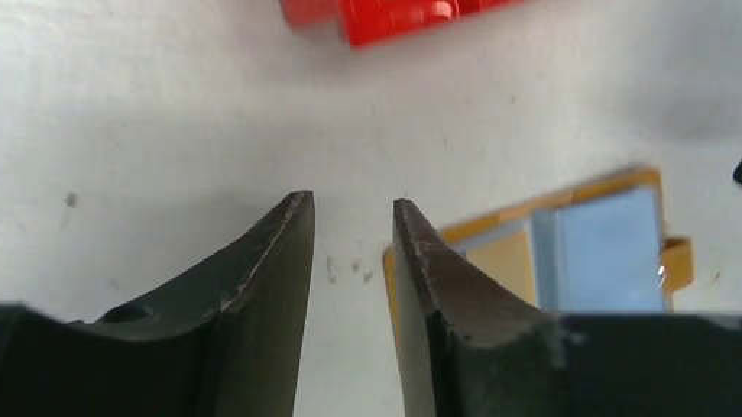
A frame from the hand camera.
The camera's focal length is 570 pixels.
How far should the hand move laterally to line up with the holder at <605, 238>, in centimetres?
right 11.8
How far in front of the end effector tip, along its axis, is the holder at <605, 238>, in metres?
0.060
